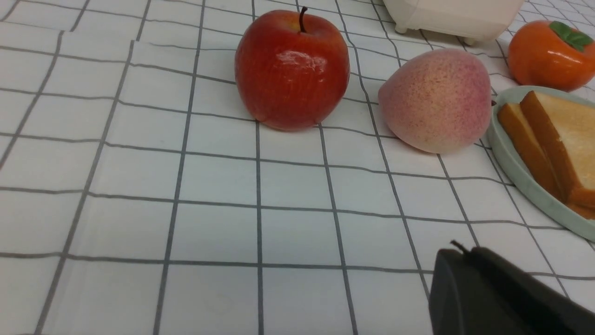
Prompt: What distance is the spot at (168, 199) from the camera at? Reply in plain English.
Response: From the viewpoint of this photo, the spot at (168, 199) is 22.6 cm away.

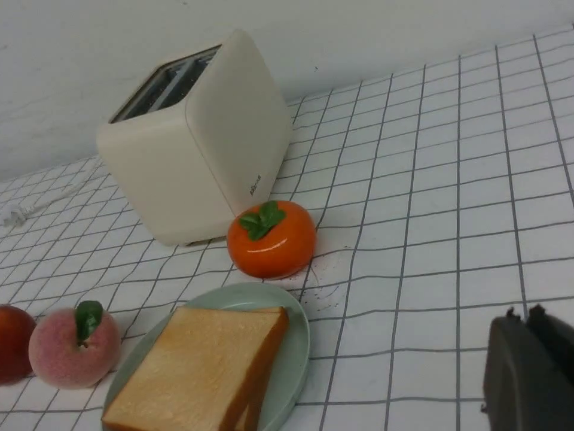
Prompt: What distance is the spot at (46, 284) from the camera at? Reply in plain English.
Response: From the viewpoint of this photo, the spot at (46, 284) is 73.2 cm away.

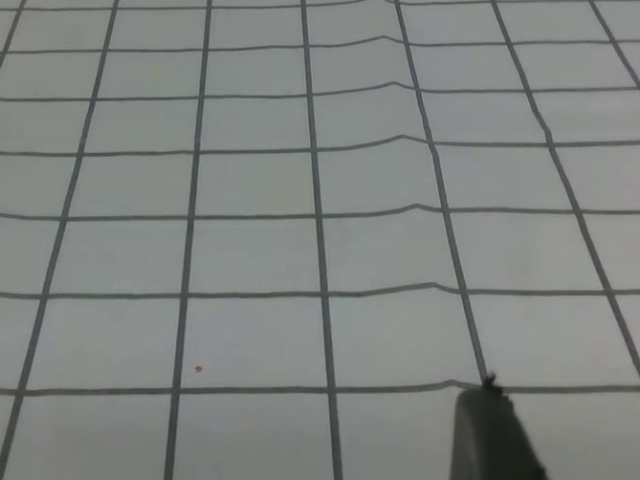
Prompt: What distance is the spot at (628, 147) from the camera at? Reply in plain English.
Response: From the viewpoint of this photo, the spot at (628, 147) is 36.0 cm away.

